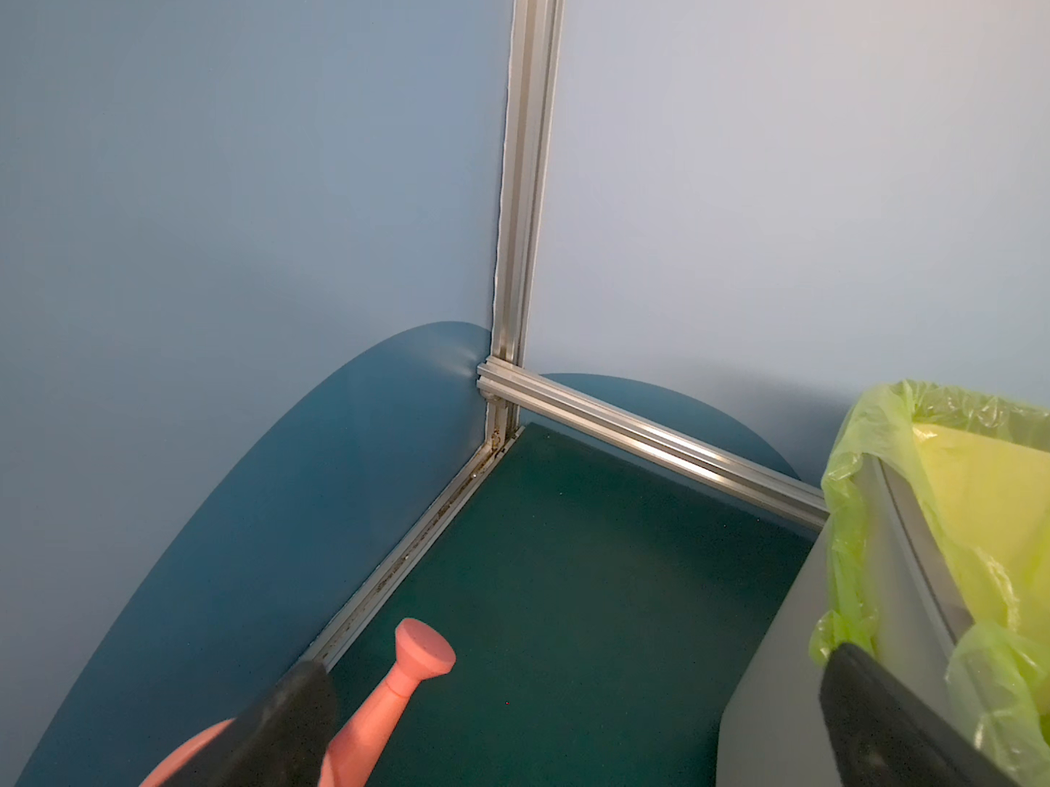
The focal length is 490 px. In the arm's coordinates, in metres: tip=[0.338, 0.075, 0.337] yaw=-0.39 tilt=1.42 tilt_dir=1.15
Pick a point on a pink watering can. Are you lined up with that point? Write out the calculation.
Pink watering can: at (411, 669)
Where the gripper would land if lowered straight down: below the image
Error right in the image ≈ -0.054 m
Error up in the image ≈ 0.101 m
Image right, in the arm's axes = (cos(yaw), sin(yaw)) = (cos(-0.39), sin(-0.39)) = (0.925, -0.380)
Image up, in the arm's axes = (-sin(yaw), cos(yaw)) = (0.380, 0.925)
Move = error right · image right + error up · image up = -0.054 · (0.925, -0.380) + 0.101 · (0.380, 0.925) = (-0.012, 0.114) m
New position = tip + move = (0.338, 0.075) + (-0.012, 0.114) = (0.326, 0.189) m
Distance to move = √((-0.012)² + 0.114²) = 0.115 m
Lined up (within 0.02 m)? 0.115 ≥ 0.02, so no
